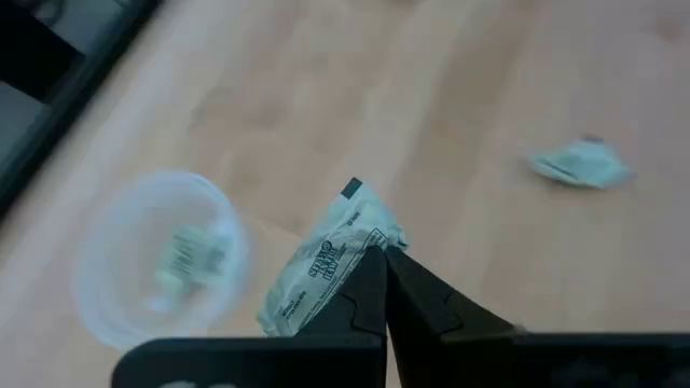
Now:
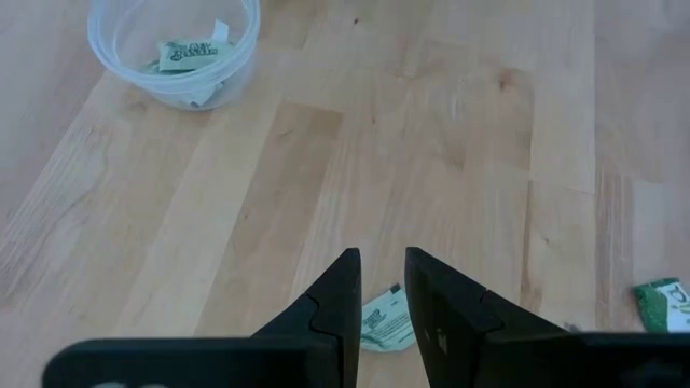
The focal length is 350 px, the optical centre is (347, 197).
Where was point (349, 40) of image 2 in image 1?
out of view
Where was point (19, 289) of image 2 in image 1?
[267, 110]
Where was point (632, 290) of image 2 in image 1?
out of view
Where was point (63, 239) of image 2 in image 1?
[295, 80]
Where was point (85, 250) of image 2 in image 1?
[311, 88]
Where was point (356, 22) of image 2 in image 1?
out of view
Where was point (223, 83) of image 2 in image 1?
out of view
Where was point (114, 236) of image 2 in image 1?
[332, 79]
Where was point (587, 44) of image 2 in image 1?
out of view
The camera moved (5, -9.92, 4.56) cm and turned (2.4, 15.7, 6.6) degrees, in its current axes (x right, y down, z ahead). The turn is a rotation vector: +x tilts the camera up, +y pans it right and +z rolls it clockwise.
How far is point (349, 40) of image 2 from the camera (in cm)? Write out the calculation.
In image 1: out of view, so can't triangulate
Depth by eye ≈ 28.0 cm
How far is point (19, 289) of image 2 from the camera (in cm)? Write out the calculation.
In image 1: (267, 110)
Lens distortion: small
With the camera's turn undone = (267, 110) rotated by (-2.4, -15.7, -6.6) degrees = (148, 133)
Disparity in y = 133 − 289 = -156 px
Pixels from centre = 133 − 197 = -64 px
Depth = (focal length × move down − pixels from centre × move ahead) ÷ disparity = (350 × (-9.92) − (-64) × 4.56) ÷ (-156) = (-3472 − (-291.84)) ÷ (-156) = -3180.16 ÷ (-156) = 20.4 cm
